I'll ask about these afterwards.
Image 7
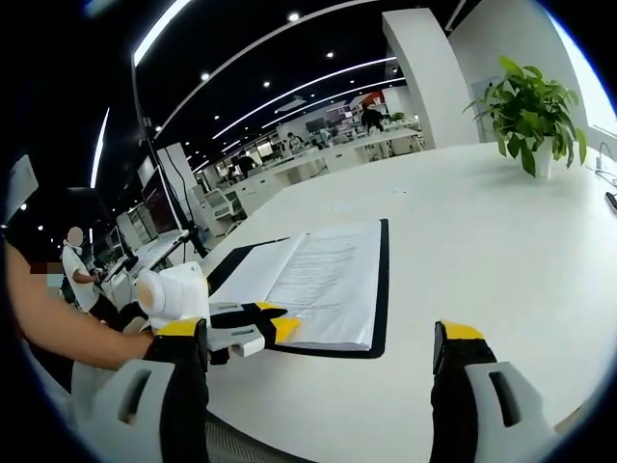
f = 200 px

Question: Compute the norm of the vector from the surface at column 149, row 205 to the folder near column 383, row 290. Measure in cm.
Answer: 92.4

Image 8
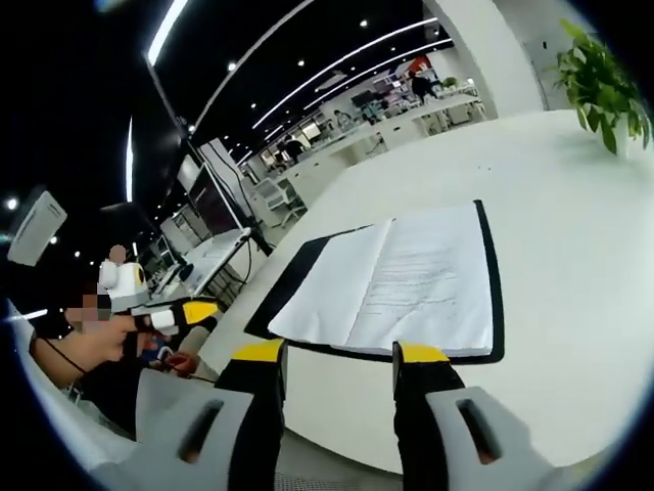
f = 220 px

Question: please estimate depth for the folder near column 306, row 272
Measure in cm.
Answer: 50.8

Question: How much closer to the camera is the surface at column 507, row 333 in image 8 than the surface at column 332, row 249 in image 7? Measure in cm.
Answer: 23.0

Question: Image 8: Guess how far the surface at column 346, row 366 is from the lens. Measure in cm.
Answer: 25.5

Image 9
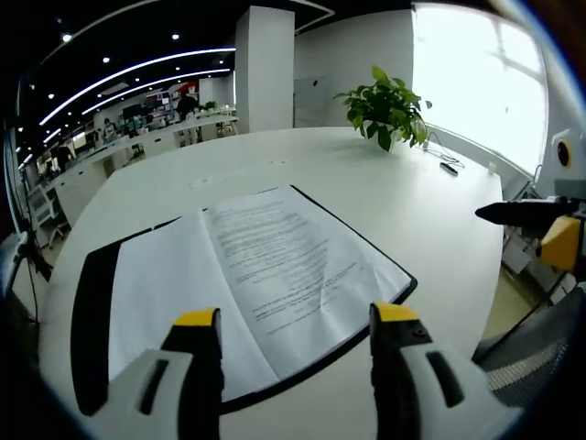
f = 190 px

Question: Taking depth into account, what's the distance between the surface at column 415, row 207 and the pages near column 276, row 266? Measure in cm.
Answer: 32.8

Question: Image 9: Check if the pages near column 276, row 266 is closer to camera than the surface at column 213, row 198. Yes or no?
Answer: Yes

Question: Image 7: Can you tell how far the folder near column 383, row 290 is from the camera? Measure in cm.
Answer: 27.0

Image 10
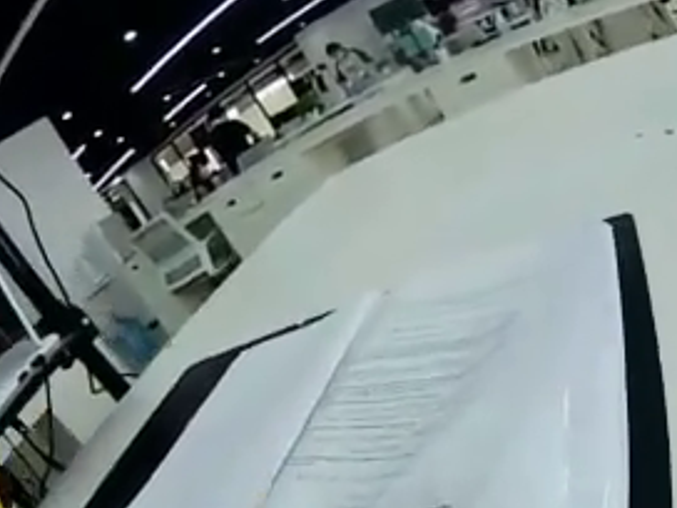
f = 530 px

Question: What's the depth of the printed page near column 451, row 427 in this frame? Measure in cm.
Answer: 22.5

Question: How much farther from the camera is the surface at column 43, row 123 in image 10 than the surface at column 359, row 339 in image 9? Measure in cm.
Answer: 452.0

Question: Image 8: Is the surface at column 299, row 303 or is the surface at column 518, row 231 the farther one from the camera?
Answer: surface at column 299, row 303

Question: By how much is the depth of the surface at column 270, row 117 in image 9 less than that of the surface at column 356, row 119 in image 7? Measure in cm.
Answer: 199.0

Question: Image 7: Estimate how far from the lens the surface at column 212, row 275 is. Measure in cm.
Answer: 53.1

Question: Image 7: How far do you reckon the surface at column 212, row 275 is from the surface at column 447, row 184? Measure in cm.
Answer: 72.9

